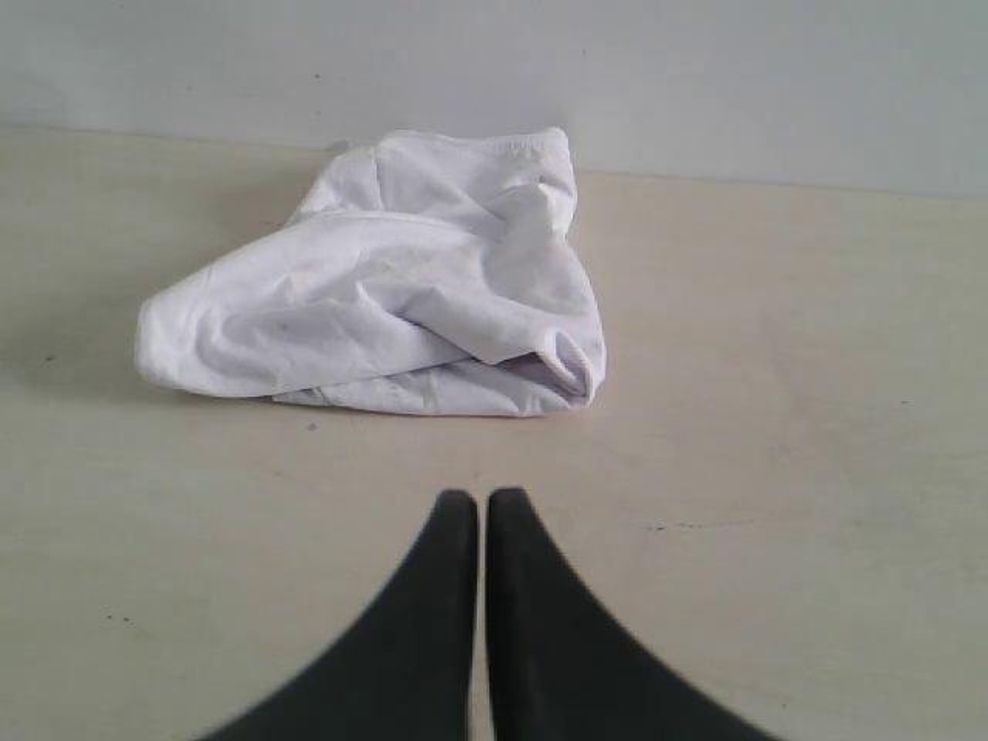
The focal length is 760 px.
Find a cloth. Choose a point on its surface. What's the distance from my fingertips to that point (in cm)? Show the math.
Where the fingertips would meet: at (488, 543), depth ≈ 12.0 cm
Cloth: at (423, 286), depth ≈ 41.4 cm
Forward = object depth - fingertip depth = 41.4 - 12.0 = 29.4 cm
Right of the fingertips ≈ -3.7 cm
Down from the fingertips ≈ -6.2 cm
Straight-line distance = √(forward² + right² + down²) = √(29.4² + (-3.7)² + (-6.2)²) = 30.3 cm
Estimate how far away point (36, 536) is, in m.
0.337
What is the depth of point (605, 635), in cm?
7.7
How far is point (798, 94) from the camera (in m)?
0.592
